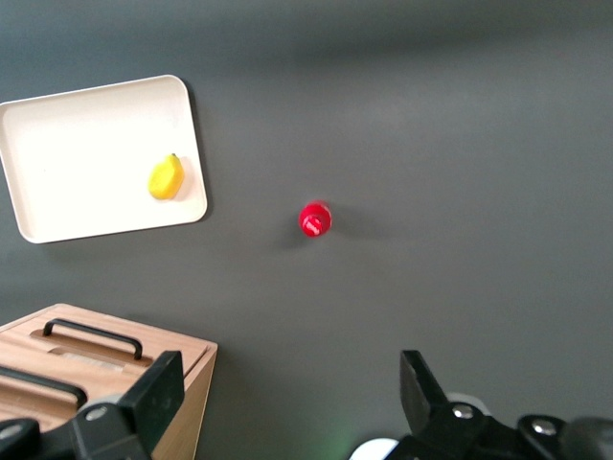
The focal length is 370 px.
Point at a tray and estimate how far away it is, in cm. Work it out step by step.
Pixel: (81, 150)
Opposite edges: (7, 178), (196, 145)
Span in pixels = sqrt((196 - 7)**2 + (178 - 145)**2) = 192 px
True span ~ 37.7 cm
Depth = focal length * true span / span in pixels = 370 * 37.7 / 192 = 72.7 cm
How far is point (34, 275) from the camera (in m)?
0.73
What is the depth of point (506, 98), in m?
0.65
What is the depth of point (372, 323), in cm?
71.2
